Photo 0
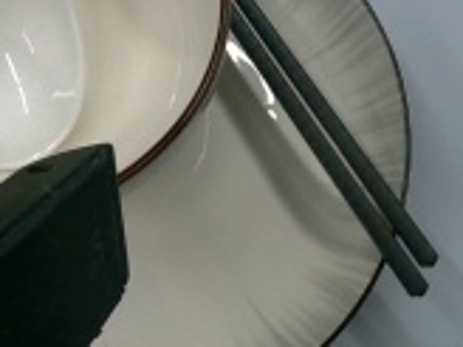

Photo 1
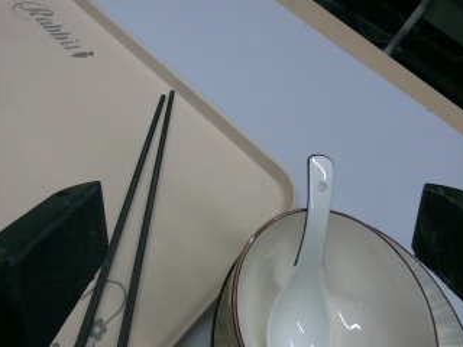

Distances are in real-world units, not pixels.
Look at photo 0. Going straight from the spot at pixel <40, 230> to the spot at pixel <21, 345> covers 0.5 inches.
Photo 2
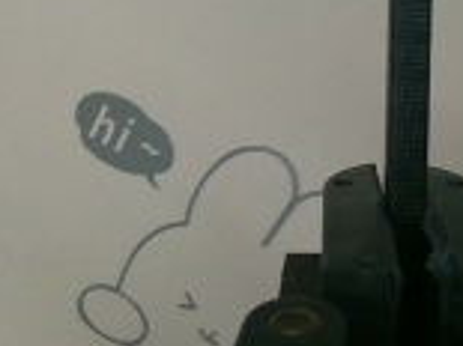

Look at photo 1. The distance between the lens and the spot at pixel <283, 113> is 13.1 inches.
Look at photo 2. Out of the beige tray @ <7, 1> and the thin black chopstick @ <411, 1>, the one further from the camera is the beige tray.
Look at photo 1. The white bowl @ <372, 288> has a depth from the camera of 8.0 inches.
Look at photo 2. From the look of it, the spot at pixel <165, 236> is 7.4 inches from the camera.
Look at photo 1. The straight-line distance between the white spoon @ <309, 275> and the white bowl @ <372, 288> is 1.8 inches.
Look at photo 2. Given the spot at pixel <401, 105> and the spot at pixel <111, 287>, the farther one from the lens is the spot at pixel <111, 287>.
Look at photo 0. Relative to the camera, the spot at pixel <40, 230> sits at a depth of 2.9 inches.
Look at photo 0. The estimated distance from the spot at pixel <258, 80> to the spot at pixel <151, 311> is 3.4 inches.
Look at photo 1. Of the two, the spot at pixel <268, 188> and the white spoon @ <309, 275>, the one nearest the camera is the white spoon @ <309, 275>.
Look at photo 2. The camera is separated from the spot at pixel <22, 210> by 7.8 inches.
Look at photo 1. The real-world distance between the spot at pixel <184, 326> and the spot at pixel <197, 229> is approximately 2.7 inches.
